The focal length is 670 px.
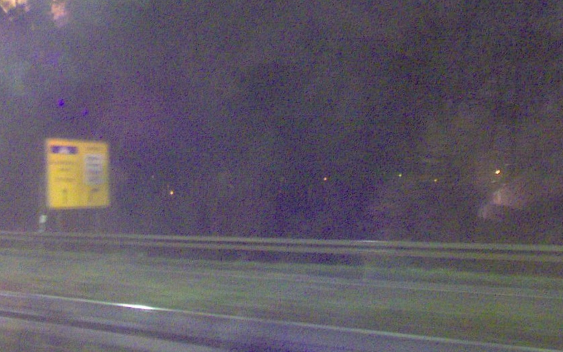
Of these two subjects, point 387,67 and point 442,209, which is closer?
point 442,209

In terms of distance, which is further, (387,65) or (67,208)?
(387,65)

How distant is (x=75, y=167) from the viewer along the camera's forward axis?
21.6 metres

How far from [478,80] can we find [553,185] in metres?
28.0

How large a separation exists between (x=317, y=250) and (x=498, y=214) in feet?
17.1

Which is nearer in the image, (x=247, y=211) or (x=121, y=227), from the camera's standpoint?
(x=247, y=211)

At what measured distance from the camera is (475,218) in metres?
20.8

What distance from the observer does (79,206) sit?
21.7 meters

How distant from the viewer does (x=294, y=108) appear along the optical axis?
51.7 metres

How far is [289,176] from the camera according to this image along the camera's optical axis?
46.8m

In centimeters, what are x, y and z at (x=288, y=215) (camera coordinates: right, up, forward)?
(18, -116, 2062)

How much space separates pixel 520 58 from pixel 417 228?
1086 inches

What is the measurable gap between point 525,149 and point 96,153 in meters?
12.9

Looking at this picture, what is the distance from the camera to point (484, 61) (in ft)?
126

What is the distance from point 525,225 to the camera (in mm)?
19533

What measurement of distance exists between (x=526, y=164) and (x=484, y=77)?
2174cm

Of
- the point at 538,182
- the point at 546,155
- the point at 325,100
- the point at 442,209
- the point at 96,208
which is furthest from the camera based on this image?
the point at 325,100

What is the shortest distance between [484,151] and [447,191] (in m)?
1.31

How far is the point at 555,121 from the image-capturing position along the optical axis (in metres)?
18.9

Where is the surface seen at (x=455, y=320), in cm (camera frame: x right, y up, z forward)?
(217, -179, 907)

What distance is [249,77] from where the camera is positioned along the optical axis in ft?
119

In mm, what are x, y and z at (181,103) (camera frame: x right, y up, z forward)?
(-4804, 3440, 32498)

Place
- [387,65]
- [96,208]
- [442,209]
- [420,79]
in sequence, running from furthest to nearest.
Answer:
1. [420,79]
2. [387,65]
3. [96,208]
4. [442,209]
